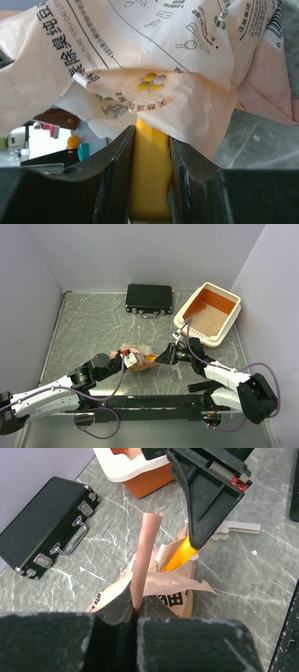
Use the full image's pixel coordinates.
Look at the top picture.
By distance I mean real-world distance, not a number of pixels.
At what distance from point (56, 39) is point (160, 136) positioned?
0.347 feet

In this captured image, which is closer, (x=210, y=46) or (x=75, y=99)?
(x=210, y=46)

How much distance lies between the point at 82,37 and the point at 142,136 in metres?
0.088

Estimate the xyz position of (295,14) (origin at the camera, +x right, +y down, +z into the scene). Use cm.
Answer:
(12.8, -8.6, 17.7)

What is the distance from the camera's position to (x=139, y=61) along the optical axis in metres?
0.139

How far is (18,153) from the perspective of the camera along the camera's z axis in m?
2.802

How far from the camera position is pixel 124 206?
0.097 metres

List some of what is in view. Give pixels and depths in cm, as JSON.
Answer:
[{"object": "yellow-orange scoop", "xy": [151, 179], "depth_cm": 10.9}]

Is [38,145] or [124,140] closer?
[124,140]

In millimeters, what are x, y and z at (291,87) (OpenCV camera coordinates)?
(125, -22, 180)

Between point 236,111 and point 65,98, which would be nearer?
point 65,98

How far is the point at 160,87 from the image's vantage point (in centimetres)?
14.0

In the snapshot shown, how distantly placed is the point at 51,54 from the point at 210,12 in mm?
118

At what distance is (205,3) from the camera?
0.458 feet

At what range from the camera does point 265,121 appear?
7.93 inches

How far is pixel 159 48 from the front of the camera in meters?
0.137

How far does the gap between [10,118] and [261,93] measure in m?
0.195

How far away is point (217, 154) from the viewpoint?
0.256 meters
